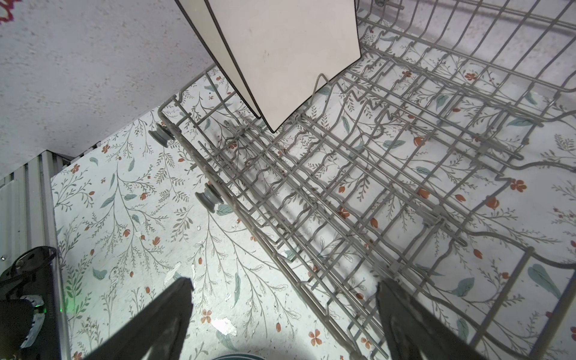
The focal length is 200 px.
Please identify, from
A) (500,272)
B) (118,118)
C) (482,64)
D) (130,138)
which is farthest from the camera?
(118,118)

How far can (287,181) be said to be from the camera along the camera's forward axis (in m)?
0.289

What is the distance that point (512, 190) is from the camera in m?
0.247

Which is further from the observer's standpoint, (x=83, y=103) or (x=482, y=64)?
(x=83, y=103)

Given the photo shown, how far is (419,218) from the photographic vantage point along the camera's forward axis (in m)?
0.249

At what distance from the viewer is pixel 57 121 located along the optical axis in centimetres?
40.6

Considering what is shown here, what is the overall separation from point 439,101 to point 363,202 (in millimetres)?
196

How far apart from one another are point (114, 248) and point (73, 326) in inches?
3.81

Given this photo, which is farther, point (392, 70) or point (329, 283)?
point (392, 70)

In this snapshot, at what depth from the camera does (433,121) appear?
298 millimetres

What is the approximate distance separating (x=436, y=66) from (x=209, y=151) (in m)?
0.403

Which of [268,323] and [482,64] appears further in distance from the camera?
[482,64]

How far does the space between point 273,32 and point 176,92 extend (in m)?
0.359

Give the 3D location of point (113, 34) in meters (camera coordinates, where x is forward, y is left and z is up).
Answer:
(0.373, 0.319, 0.244)

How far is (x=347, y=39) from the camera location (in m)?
0.328

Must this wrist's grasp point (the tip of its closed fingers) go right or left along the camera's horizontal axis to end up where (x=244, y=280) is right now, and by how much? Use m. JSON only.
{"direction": "left", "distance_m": 0.052}

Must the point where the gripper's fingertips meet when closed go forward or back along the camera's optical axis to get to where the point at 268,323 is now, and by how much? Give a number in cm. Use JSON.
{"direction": "forward", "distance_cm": 13.9}

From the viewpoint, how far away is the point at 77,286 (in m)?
0.292

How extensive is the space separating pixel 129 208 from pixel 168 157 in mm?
99

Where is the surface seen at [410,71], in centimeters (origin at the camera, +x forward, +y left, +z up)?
(34.0, -21.1, 16.4)

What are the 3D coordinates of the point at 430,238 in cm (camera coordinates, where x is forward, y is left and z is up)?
(23.9, -17.2, -7.0)

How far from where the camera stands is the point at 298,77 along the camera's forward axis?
1.015 ft

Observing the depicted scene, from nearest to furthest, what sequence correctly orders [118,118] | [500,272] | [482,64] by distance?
[500,272] → [482,64] → [118,118]

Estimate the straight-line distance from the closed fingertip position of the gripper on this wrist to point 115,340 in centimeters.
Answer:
6.1

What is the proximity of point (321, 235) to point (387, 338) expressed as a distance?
176 millimetres

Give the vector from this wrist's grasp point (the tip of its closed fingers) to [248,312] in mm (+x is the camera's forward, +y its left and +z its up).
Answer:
(148, 44, -104)

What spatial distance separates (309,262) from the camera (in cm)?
25.1
